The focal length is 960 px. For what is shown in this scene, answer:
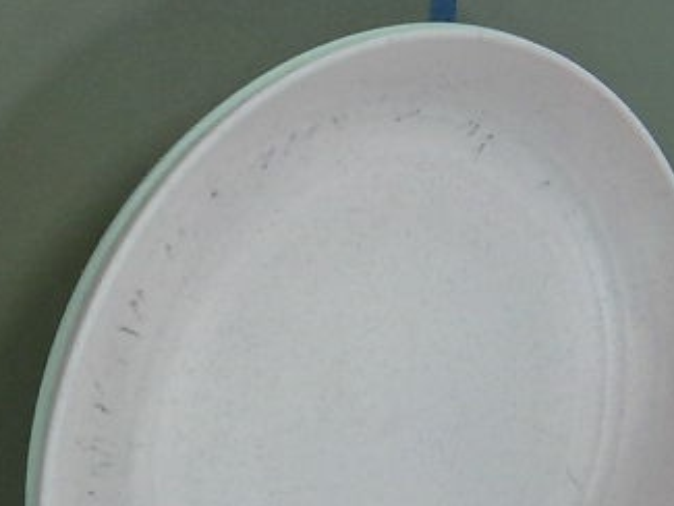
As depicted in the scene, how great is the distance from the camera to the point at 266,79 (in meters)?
0.228

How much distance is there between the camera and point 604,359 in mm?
325

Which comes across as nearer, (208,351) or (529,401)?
(208,351)

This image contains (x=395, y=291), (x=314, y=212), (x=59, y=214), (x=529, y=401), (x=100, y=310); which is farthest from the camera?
(x=529, y=401)

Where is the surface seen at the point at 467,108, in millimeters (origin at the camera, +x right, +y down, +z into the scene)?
(36, -40, 269)

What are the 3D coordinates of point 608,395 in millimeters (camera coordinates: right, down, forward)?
(86, 45, 328)

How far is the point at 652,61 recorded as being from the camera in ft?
1.116

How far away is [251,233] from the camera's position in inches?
9.71

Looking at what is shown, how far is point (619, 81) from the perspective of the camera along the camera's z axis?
1.092 ft

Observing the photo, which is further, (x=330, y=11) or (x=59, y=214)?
(x=330, y=11)

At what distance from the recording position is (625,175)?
30.1 cm

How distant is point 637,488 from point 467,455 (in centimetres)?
6.7

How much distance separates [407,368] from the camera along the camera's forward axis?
28.5 cm

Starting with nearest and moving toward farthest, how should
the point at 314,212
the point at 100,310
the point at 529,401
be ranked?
1. the point at 100,310
2. the point at 314,212
3. the point at 529,401

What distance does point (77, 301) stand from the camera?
8.42 inches

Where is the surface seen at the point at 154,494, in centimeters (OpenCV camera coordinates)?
(-4.6, 6.1, 24.5)

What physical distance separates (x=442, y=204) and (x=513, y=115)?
0.032m

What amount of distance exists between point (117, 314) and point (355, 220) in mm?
75

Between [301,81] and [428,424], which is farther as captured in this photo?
[428,424]

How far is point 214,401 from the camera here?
0.251 meters

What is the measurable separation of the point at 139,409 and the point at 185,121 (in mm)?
74

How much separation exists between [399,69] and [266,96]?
42mm

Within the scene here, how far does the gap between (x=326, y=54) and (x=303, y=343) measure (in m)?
0.079
